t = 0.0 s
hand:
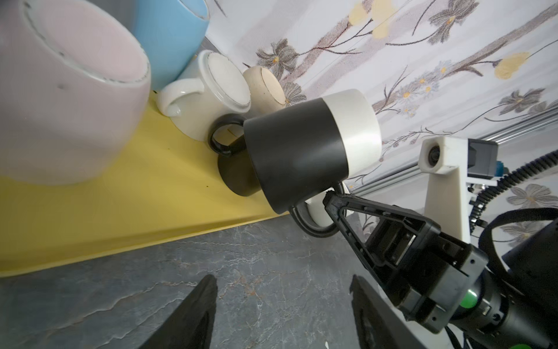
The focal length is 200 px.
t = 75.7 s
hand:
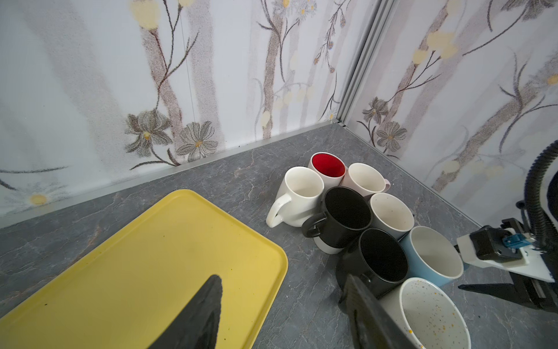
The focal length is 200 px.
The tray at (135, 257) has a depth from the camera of 32 centimetres.
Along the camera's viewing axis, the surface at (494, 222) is 56 centimetres out.
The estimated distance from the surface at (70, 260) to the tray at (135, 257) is 9 centimetres.
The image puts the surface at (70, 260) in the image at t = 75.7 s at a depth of 30 centimetres.
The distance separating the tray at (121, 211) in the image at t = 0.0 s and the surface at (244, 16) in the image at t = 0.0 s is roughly 43 centimetres.
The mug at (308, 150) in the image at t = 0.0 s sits 15 centimetres from the camera.
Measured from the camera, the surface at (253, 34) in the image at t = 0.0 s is 44 centimetres away.
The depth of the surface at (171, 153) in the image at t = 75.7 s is 47 centimetres.
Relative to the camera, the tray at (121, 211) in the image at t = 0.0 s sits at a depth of 18 centimetres.
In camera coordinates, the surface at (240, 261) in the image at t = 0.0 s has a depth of 26 centimetres.
